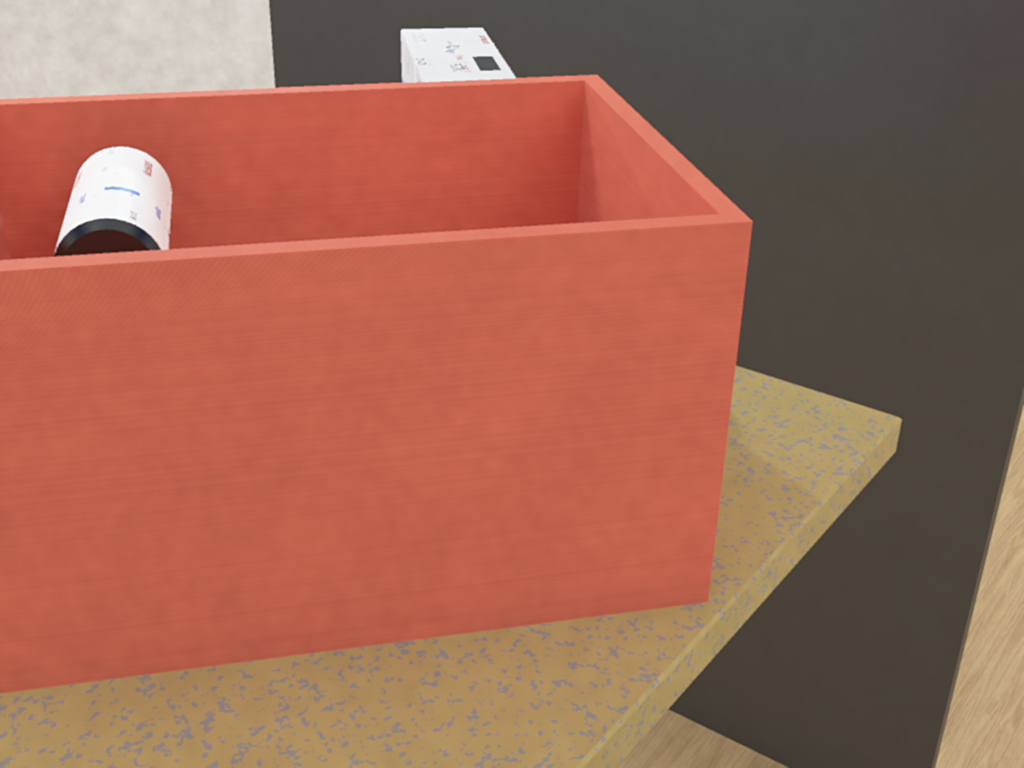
Work out how far the spot at (677, 368) is from the camera's viewpoint. Give it in inches. Round it.
=> The depth is 24 inches.
The spot at (374, 723) is how far from the camera (inches)? Round it.
=> Roughly 24 inches from the viewpoint.
Estimate the distance that separates the spot at (677, 368) and the spot at (496, 206). Give it in inches. Round it.
=> Just about 10 inches.
What's the depth of the spot at (466, 540) in this frame (inches)? Round it.
=> 25 inches or so.
How far away from the viewer does the spot at (745, 71) sit (inches)? Round it.
=> Around 47 inches.
